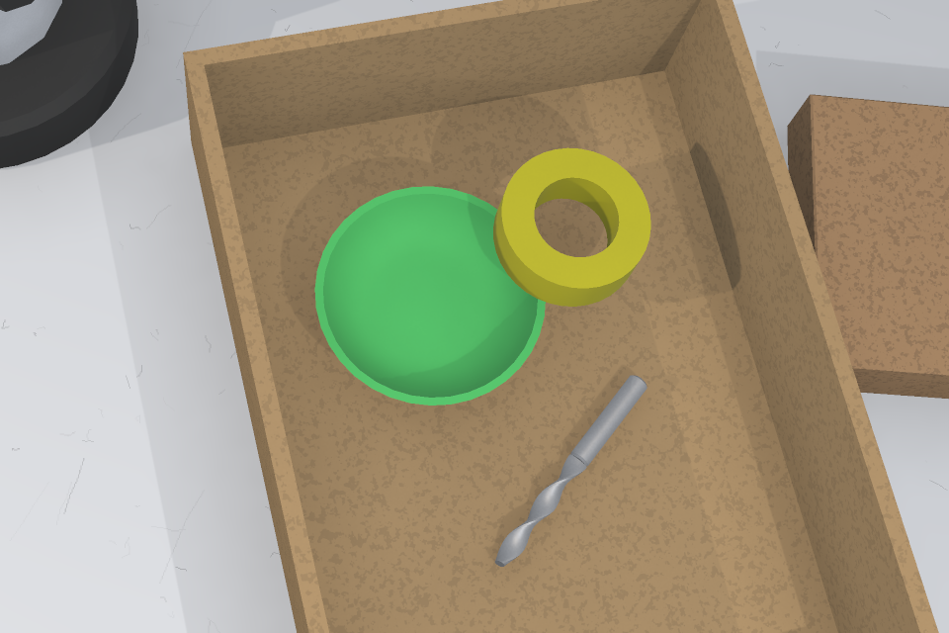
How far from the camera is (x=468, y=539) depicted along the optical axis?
602mm

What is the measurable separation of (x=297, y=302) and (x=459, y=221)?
0.227ft

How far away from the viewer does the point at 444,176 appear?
0.65 m

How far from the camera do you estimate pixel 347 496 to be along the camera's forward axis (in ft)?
1.98

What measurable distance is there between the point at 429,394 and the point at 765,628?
151mm

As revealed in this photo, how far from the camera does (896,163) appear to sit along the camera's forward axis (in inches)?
25.25

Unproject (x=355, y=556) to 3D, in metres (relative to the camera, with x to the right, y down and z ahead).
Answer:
(-0.043, 0.087, 0.595)

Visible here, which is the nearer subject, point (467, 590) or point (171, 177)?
point (467, 590)

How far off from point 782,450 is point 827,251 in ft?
0.26

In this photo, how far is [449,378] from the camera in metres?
0.61

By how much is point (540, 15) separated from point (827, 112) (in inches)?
5.01

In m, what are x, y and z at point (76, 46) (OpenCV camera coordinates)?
(-0.148, -0.100, 0.610)

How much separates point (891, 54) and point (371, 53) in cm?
23.5

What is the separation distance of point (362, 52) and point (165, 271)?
11.4cm

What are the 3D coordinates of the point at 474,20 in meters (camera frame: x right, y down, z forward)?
(0.000, -0.106, 0.589)

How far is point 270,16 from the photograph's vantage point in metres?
0.66

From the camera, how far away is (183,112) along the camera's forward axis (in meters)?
0.65

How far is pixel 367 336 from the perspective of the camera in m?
0.62

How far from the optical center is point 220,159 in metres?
0.56
